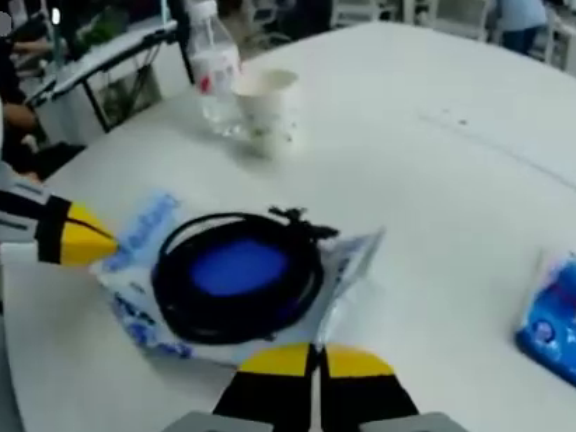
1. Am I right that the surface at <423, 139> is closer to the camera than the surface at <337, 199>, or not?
no
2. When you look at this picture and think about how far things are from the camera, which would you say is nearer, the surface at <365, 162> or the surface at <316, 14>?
surface at <365, 162>
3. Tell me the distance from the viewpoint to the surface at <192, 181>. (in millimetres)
318
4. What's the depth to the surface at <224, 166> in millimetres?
327
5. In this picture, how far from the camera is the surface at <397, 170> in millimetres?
277
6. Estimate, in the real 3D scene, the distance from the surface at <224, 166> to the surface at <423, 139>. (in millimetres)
229
